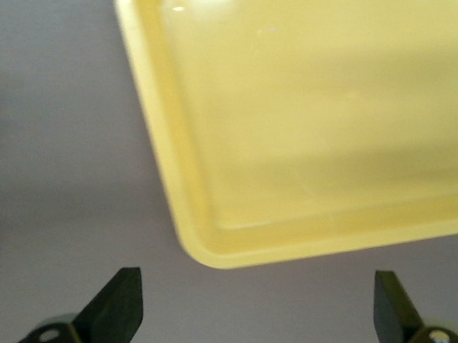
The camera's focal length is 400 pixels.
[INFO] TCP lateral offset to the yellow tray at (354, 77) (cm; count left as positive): -6.9
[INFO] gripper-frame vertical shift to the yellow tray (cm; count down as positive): -8.8
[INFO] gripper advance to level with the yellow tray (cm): 18.2
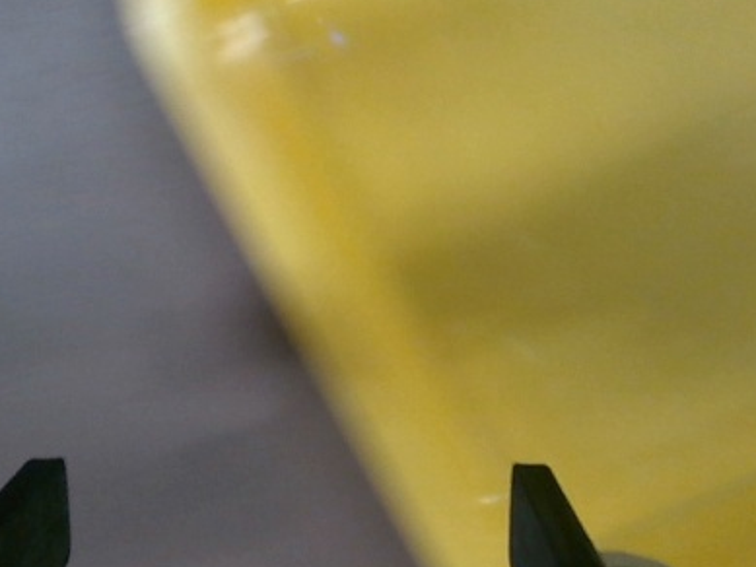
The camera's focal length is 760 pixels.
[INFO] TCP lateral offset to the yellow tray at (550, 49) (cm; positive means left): -6.8
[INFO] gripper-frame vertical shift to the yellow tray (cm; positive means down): -9.8
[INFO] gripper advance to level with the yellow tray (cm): 5.7
